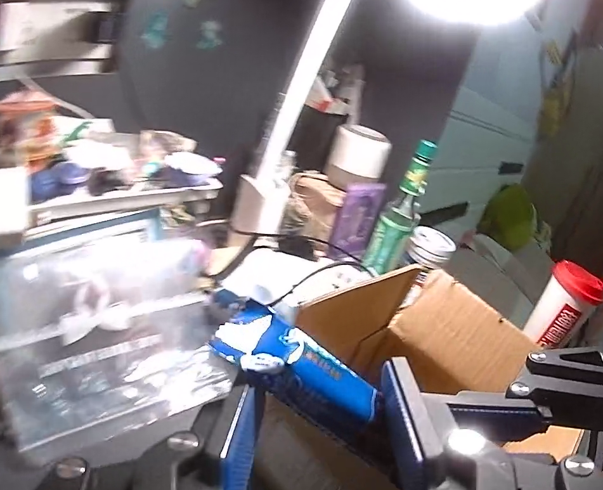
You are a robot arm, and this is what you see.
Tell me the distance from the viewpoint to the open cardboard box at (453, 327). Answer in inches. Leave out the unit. 12.3
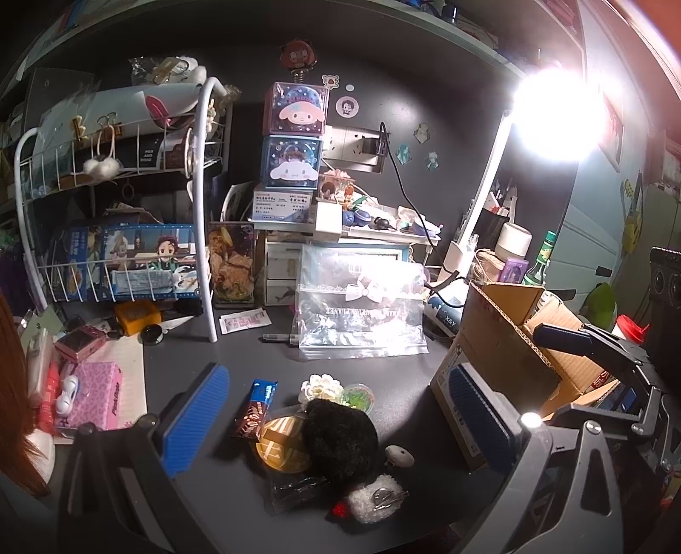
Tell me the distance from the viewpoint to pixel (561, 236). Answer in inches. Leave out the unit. 26.0
